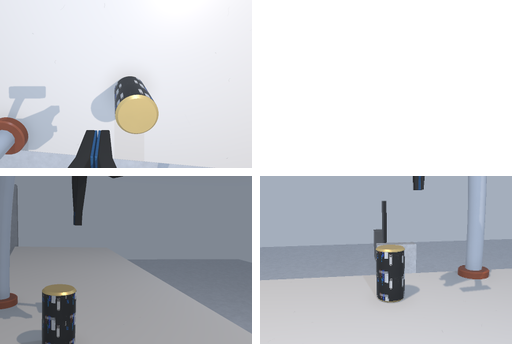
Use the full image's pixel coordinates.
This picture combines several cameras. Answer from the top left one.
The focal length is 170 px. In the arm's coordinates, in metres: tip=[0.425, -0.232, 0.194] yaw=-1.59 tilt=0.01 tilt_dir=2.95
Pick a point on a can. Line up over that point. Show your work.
Can: pixel (134, 106)
Spot straight below the gripper: (107, 70)
Gap right in the picture ≈ 0.043 m
Gap up in the picture ≈ -0.028 m
Picture right, in the arm's axes = (cos(yaw), sin(yaw)) = (cos(-1.59), sin(-1.59)) = (-0.019, -1.000)
Picture up, in the arm's axes = (-sin(yaw), cos(yaw)) = (1.000, -0.019)
Move = gap right * picture right + gap up * picture up = 0.043 * (-0.019, -1.000) + (-0.028) * (1.000, -0.019) = (-0.029, -0.042) m
Target = tip + move = (0.425, -0.232) + (-0.029, -0.042) = (0.396, -0.274) m
Distance to move = sqrt((-0.029)^2 + (-0.042)^2) = 0.051 m
Lined up before moving (within 0.02 m)? 0.051 >= 0.02, so no
